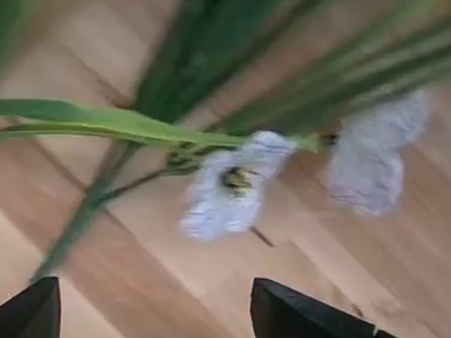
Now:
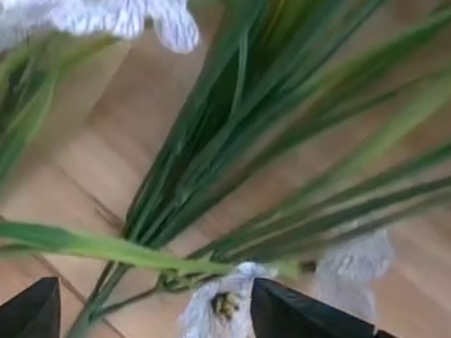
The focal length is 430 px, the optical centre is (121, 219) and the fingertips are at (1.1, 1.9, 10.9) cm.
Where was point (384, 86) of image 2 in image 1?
out of view
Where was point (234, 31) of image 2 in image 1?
out of view
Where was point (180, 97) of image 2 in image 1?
out of view
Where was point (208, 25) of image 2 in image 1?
out of view
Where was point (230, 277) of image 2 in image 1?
[245, 149]
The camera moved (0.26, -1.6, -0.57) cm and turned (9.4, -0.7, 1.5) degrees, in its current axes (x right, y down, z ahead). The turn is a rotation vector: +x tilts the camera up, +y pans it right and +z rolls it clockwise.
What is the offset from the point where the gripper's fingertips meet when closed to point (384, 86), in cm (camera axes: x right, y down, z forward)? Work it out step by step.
Match in image 1: out of view, so can't triangulate
Estimated depth ≈ 10.6 cm
Right of the camera = (x − centre x) × depth ÷ focal length = (384 − 121) × 10.6 ÷ 430 = 6.5 cm
Down from the camera = (y − centre y) × depth ÷ focal length = (86 − 219) × 10.6 ÷ 430 = -3.3 cm
From the fingertips = (right, down, depth) − fingertips = (6.5, -3.3, 10.6) − (1.1, 1.9, 10.9) = (5.4, -5.2, -0.3) cm
Is that point where the fingertips would close? no
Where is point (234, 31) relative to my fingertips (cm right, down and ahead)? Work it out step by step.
Match in image 1: out of view, so can't triangulate
Estimated depth ≈ 11.2 cm
Right of the camera = (x − centre x) × depth ÷ focal length = (234 − 121) × 11.2 ÷ 430 = 2.9 cm
Down from the camera = (y − centre y) × depth ÷ focal length = (31 − 219) × 11.2 ÷ 430 = -4.9 cm
From the fingertips = (right, down, depth) − fingertips = (2.9, -4.9, 11.2) − (1.1, 1.9, 10.9) = (1.8, -6.8, 0.3) cm
Is that point where the fingertips would close? no
